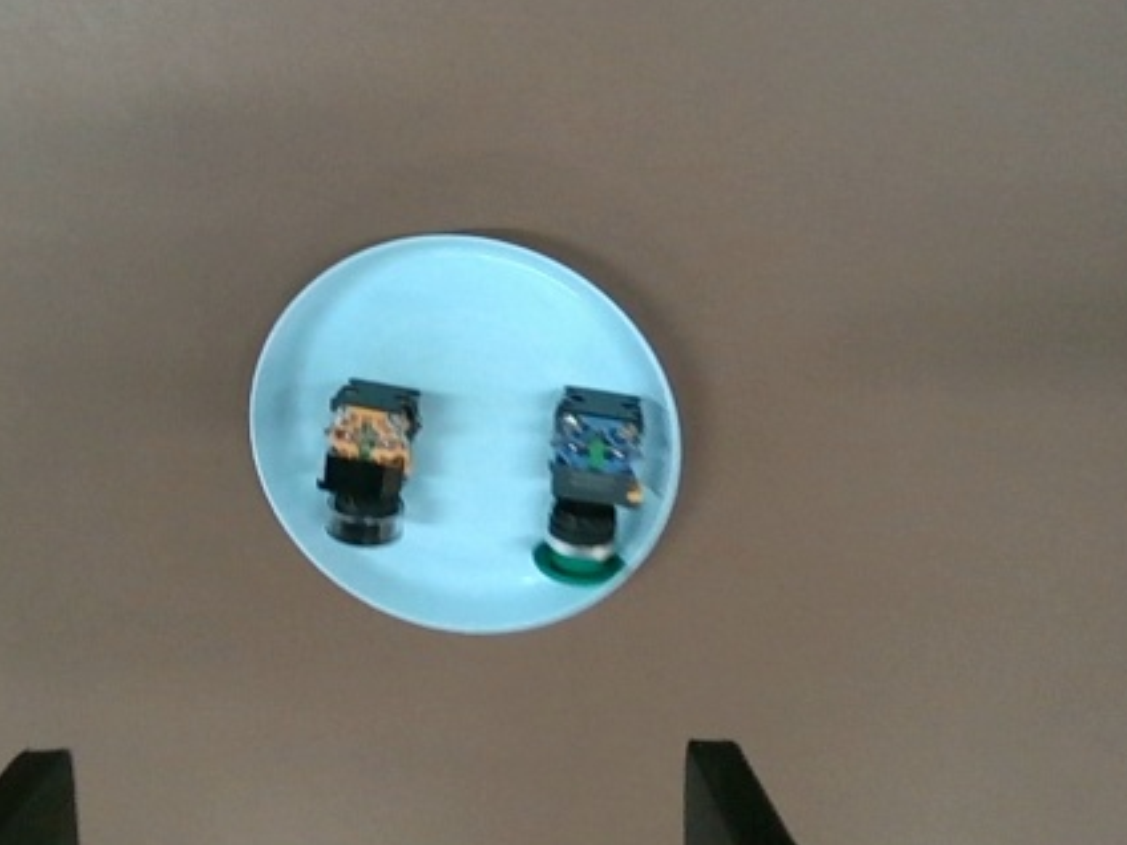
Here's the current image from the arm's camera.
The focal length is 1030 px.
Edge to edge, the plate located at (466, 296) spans 18.3 cm.
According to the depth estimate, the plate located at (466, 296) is 43.0 cm from the camera.
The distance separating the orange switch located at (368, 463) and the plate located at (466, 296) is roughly 8.2 cm.
